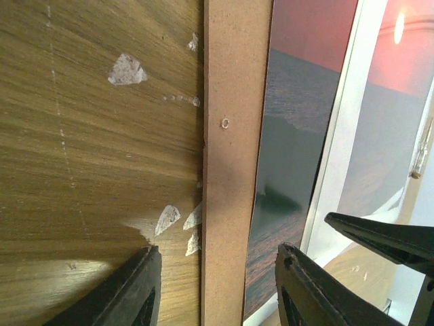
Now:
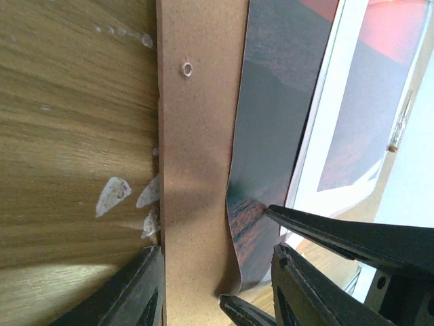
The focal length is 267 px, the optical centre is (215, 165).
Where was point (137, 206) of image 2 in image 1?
[184, 228]
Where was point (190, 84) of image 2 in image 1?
[227, 134]
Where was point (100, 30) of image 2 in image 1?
[165, 99]
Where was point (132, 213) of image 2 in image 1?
[180, 234]
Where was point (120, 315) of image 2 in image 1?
on the gripper
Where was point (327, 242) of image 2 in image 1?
moved
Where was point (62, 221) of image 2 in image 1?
[131, 239]
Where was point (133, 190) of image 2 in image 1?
[182, 215]
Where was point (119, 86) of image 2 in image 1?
[175, 136]
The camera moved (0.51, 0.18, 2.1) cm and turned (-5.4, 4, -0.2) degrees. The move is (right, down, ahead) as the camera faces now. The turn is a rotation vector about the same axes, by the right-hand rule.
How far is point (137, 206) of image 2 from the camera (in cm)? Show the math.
Same point in image 1: (184, 228)
Lens distortion: small
Without the rotation = (184, 228) rotated by (5.4, -4, 0.2) degrees = (165, 202)
Disparity in x = 165 - 137 = 28 px
Pixels from centre = 165 - 215 = -50 px
Depth = (focal length * move right - pixels from centre * move ahead) / disparity = (267 * 0.51 - (-50) * 2.1) / 28 = (136.17 - (-105)) / 28 = 241.17 / 28 = 8.6 cm
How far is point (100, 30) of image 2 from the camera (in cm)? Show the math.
Same point in image 1: (165, 99)
Lens distortion: small
Without the rotation = (165, 99) rotated by (5.4, -4, 0.2) degrees = (144, 70)
Disparity in x = 144 - 100 = 44 px
Pixels from centre = 144 - 215 = -71 px
Depth = (focal length * move right - pixels from centre * move ahead) / disparity = (267 * 0.51 - (-71) * 2.1) / 44 = (136.17 - (-149.1)) / 44 = 285.27 / 44 = 6.5 cm
